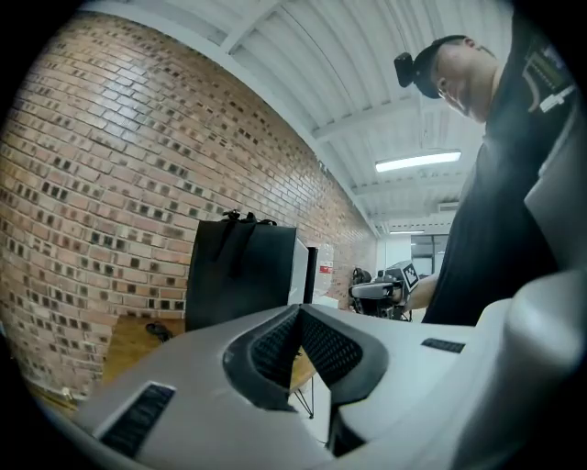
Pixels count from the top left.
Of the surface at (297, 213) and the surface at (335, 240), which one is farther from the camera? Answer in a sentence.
It would be the surface at (335, 240).
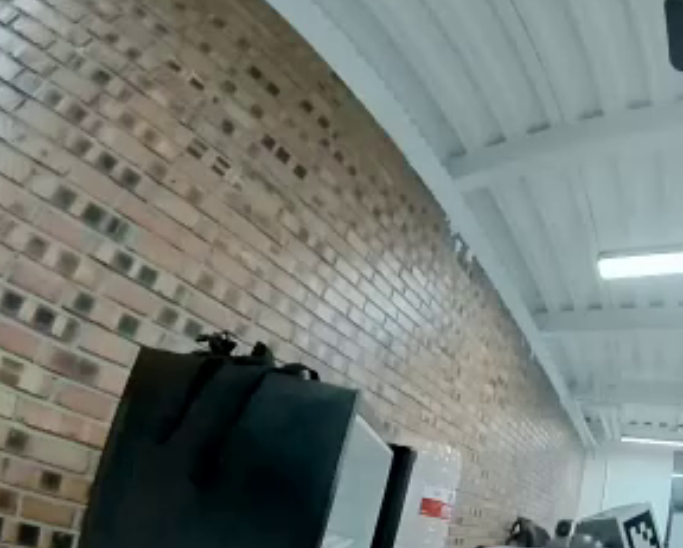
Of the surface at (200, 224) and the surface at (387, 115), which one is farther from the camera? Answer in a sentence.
It would be the surface at (387, 115).
